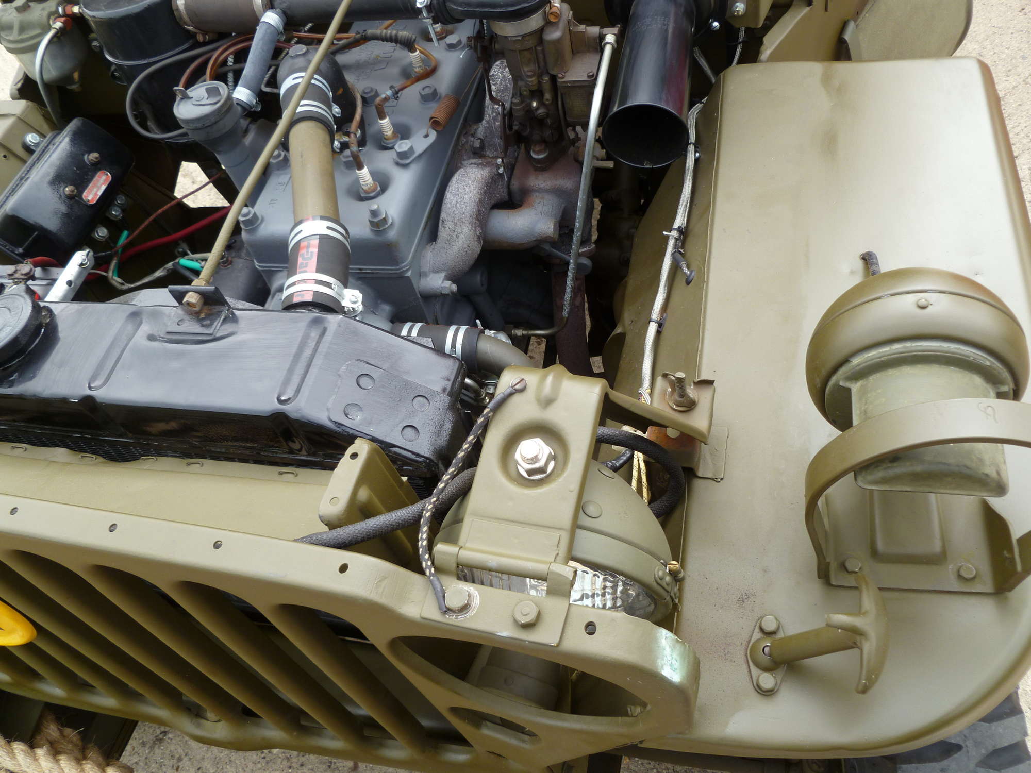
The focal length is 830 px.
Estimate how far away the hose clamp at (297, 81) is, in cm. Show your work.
Opposite edges: (279, 90), (330, 89)
Real size ~ 5.1 cm
Size in the image = sqrt((330 - 279)**2 + (90 - 89)**2) = 51 px
Distance = focal length * real size / size in the image = 830 * 5.1 / 51 = 83.0 cm
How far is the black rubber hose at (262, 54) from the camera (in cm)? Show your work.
Opposite edges: (275, 8), (243, 110)
Real size ~ 11.4 cm
Size in the image = sqrt((275 - 243)**2 + (110 - 8)**2) = 107 px
Distance = focal length * real size / size in the image = 830 * 11.4 / 107 = 88.4 cm
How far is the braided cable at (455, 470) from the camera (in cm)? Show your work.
Opposite edges: (521, 378), (440, 611)
Real size ~ 15.4 cm
Size in the image = sqrt((521 - 440)**2 + (611 - 378)**2) = 247 px
Distance = focal length * real size / size in the image = 830 * 15.4 / 247 = 51.7 cm
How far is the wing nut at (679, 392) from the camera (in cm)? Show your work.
Opposite edges: (679, 372), (679, 411)
Real size ~ 2.6 cm
Size in the image = 411 - 372 = 39 px
Distance = focal length * real size / size in the image = 830 * 2.6 / 39 = 55.3 cm
